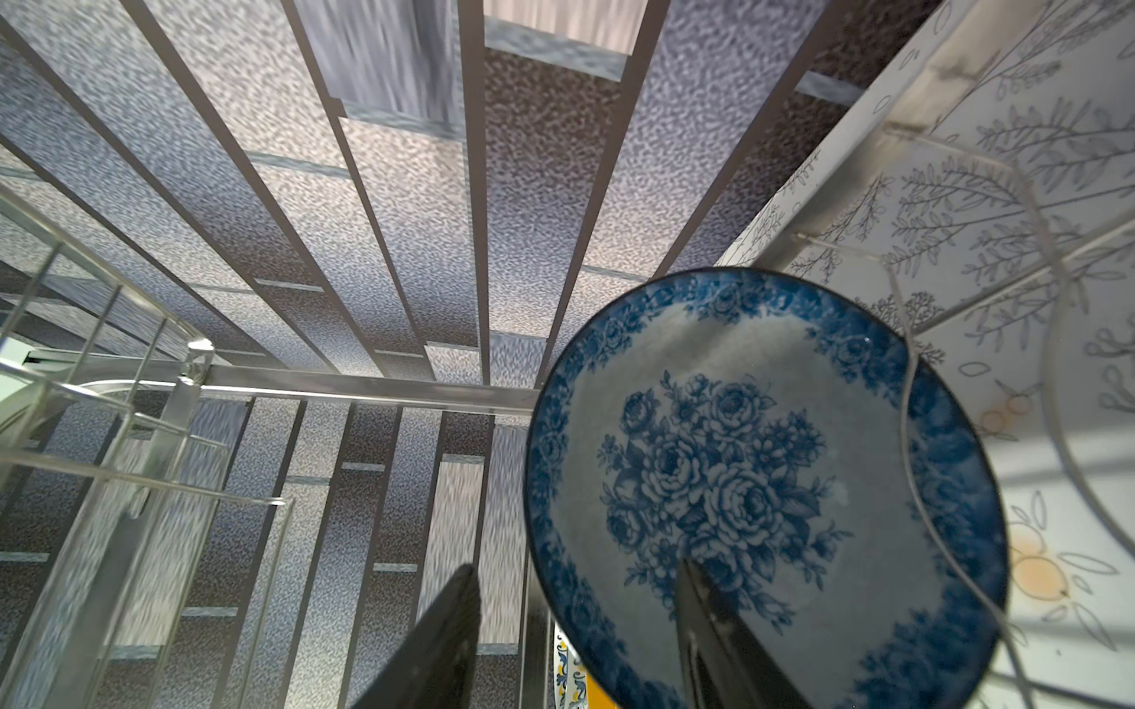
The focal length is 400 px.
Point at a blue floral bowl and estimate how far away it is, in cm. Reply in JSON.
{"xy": [762, 382], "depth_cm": 13.6}
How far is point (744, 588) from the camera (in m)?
0.121
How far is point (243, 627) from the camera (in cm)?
60.5
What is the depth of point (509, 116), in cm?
25.7
